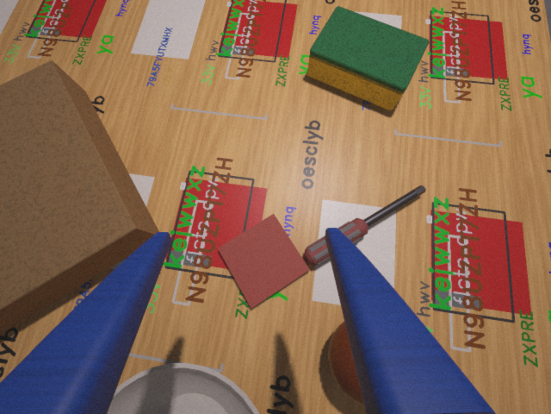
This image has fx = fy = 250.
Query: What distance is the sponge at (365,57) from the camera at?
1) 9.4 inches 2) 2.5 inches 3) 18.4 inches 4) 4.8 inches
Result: 1
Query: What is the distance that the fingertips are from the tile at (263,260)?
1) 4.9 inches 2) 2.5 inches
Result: 1
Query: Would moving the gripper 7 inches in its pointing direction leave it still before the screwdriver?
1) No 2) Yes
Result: 1
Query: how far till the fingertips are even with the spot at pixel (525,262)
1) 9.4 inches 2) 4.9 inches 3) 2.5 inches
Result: 3
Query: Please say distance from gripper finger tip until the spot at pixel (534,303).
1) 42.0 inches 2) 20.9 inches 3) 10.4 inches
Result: 3
